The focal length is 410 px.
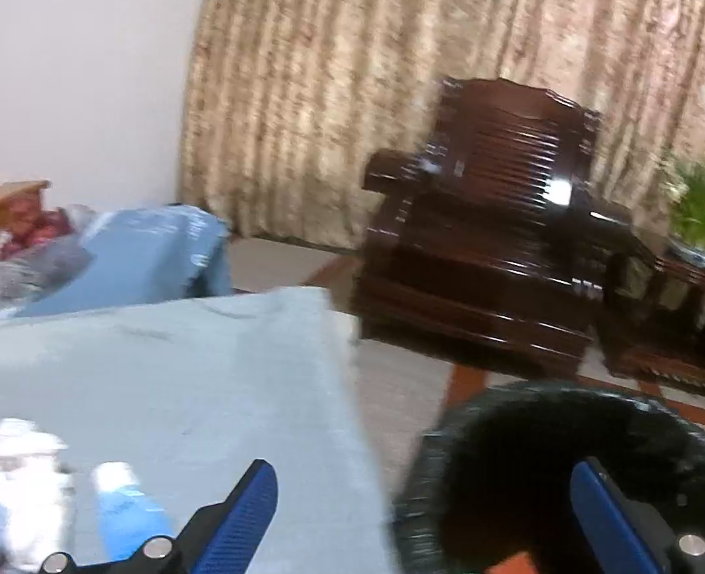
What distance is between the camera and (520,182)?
5.117 ft

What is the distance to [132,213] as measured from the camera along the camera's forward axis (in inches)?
35.55

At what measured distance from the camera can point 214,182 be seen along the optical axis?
7.576 ft

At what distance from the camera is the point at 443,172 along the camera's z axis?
65.12 inches

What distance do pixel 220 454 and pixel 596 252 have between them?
1183mm

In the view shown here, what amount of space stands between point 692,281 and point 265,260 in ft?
6.08

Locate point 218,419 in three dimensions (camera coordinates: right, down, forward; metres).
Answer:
(-0.115, 0.105, 0.316)

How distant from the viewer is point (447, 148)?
1635 mm

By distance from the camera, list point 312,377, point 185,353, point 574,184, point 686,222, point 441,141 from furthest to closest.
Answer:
point 441,141, point 574,184, point 686,222, point 185,353, point 312,377

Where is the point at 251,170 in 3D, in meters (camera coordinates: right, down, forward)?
(-0.584, -0.665, 2.217)

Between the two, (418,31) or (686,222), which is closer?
(686,222)

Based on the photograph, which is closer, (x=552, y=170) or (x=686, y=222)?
(x=686, y=222)

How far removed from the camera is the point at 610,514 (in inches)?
2.74

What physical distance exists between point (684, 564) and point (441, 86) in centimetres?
198.2

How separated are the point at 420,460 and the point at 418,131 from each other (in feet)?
6.01

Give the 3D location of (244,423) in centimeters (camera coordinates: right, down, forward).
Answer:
(-9.1, 10.7, 31.2)

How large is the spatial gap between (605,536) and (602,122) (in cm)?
197.3

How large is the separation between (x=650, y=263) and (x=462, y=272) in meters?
0.69

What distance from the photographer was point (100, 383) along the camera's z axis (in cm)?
34.1

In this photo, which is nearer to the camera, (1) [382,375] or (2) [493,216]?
(1) [382,375]

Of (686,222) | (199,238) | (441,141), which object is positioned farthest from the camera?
(441,141)

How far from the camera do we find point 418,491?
9.13 inches

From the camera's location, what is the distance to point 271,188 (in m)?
2.22
